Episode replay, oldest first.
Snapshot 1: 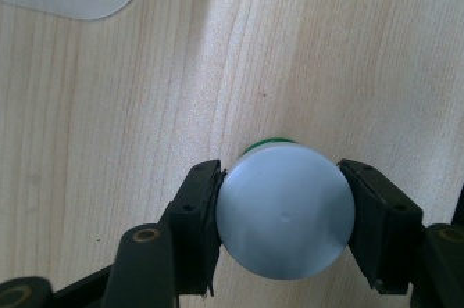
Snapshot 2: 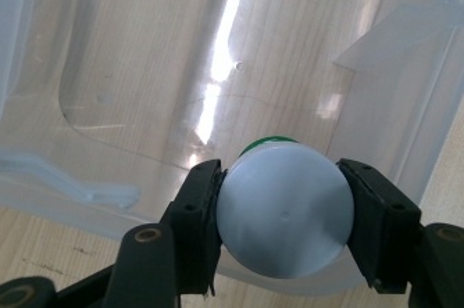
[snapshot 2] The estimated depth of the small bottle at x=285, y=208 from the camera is 8.0 cm.
